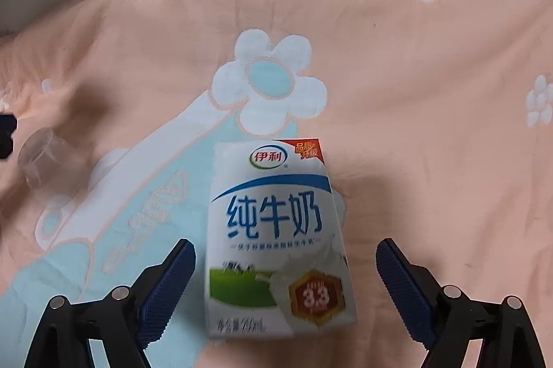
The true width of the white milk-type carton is 2.5 inches.
